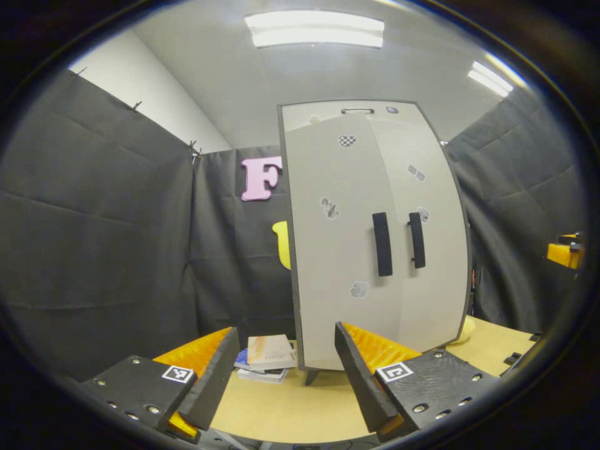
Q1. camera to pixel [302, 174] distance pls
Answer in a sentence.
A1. From the viewpoint of this photo, pixel [302, 174] is 531 millimetres away.

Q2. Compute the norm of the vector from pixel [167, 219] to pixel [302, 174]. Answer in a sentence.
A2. A string stretched from pixel [167, 219] to pixel [302, 174] would measure 843 millimetres.

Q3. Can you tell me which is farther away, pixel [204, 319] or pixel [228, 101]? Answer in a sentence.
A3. Between pixel [204, 319] and pixel [228, 101], the object deeper in the scene is pixel [228, 101].

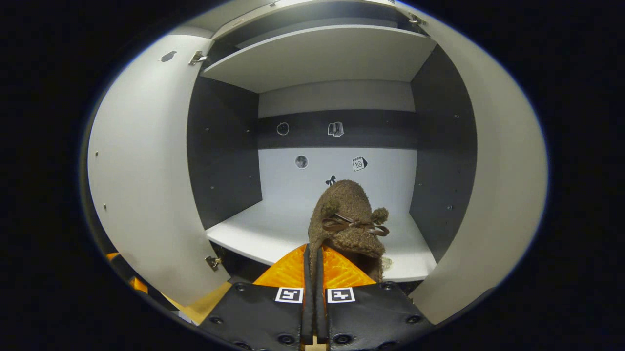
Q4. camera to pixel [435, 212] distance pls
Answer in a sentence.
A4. From the viewpoint of this photo, pixel [435, 212] is 224 millimetres away.

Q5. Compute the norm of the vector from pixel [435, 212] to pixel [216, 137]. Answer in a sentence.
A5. A string stretched from pixel [435, 212] to pixel [216, 137] would measure 521 millimetres.

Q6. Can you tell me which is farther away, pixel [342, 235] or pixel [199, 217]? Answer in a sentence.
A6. Between pixel [342, 235] and pixel [199, 217], the object deeper in the scene is pixel [199, 217].

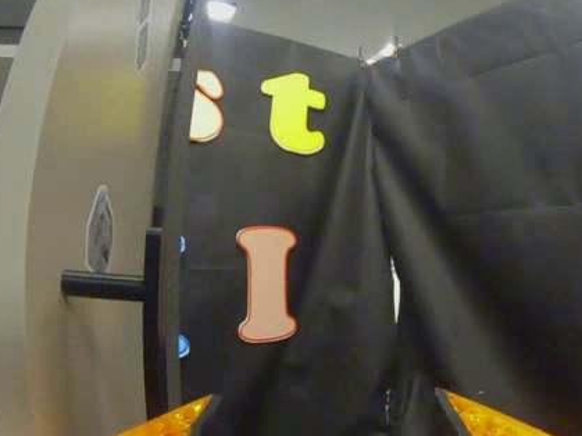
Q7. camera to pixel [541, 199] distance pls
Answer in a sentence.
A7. From the viewpoint of this photo, pixel [541, 199] is 730 millimetres away.

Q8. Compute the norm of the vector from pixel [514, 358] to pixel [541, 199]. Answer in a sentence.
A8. A string stretched from pixel [514, 358] to pixel [541, 199] would measure 359 millimetres.

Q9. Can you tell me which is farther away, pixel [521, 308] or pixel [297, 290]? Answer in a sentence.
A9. Between pixel [521, 308] and pixel [297, 290], the object deeper in the scene is pixel [297, 290].

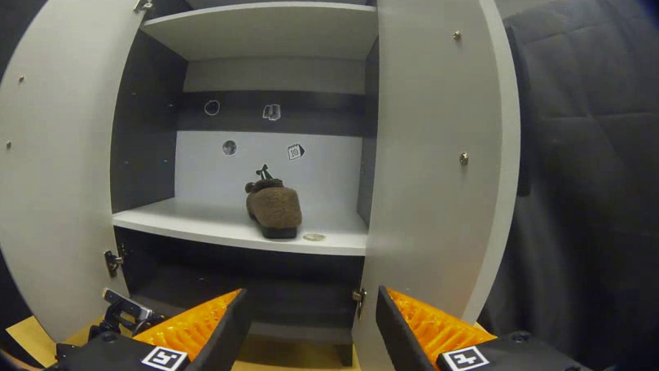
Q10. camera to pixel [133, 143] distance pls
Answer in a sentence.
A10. From the viewpoint of this photo, pixel [133, 143] is 420 millimetres away.

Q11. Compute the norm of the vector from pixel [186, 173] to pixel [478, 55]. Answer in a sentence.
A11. A string stretched from pixel [186, 173] to pixel [478, 55] would measure 694 millimetres.

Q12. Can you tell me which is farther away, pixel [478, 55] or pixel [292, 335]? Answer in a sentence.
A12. Between pixel [478, 55] and pixel [292, 335], the object deeper in the scene is pixel [292, 335].

